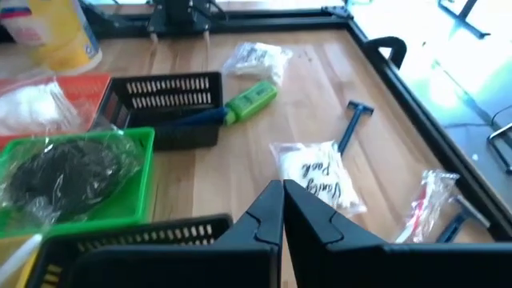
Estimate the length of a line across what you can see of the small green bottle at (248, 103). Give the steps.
True span ≈ 3.6 cm
Endpoints: (242, 93), (255, 113)
Span in pixels = √((255 - 242)² + (113 - 93)²) = 24 px
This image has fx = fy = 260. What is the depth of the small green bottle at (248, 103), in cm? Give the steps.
Depth = focal length · true span / span in pixels = 260 · 3.6 / 24 = 39.0 cm
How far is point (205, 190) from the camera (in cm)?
30.7
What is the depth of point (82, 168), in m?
0.269
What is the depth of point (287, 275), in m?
0.247
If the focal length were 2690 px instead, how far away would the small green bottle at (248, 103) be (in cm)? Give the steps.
Depth = focal length · true span / span in pixels = 2690 · 3.6 / 24 = 403.5 cm
